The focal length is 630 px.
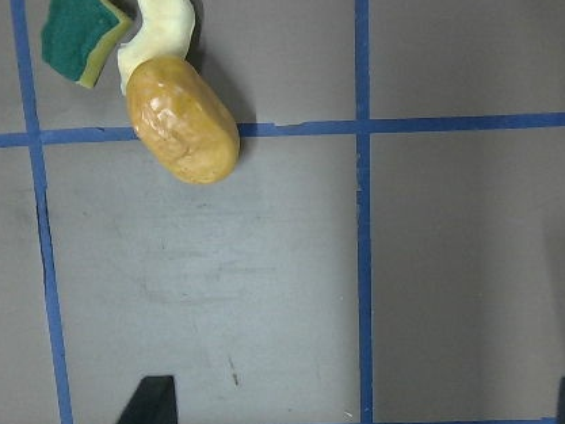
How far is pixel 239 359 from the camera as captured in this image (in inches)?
18.78

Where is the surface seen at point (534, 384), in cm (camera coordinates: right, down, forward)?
(19.1, 13.0, 46.2)

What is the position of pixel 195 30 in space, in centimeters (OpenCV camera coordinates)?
(-6.1, -12.8, 44.9)

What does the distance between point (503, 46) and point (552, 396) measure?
0.26 metres

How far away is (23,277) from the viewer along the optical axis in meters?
0.48

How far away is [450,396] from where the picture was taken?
0.47 meters

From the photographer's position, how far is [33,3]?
454 mm

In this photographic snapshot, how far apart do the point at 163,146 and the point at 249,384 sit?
0.20 m

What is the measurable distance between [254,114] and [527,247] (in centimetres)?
22.2

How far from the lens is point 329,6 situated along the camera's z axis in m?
0.44

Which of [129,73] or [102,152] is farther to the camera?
[102,152]

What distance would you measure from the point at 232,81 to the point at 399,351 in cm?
23.4

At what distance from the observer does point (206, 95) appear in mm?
413

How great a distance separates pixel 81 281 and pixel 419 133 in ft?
0.90

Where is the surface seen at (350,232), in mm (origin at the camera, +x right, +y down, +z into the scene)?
(50, 15, 460)

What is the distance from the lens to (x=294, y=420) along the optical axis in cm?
47.9

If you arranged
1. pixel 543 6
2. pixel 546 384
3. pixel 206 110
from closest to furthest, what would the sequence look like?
1. pixel 206 110
2. pixel 543 6
3. pixel 546 384

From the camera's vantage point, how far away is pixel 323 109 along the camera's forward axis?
17.71 inches

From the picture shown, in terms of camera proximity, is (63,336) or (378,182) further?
(63,336)

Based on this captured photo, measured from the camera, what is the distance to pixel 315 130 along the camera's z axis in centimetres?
45.2

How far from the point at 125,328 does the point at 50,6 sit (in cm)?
23.4

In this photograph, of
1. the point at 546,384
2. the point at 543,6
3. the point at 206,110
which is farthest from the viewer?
the point at 546,384

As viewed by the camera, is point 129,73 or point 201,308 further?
point 201,308
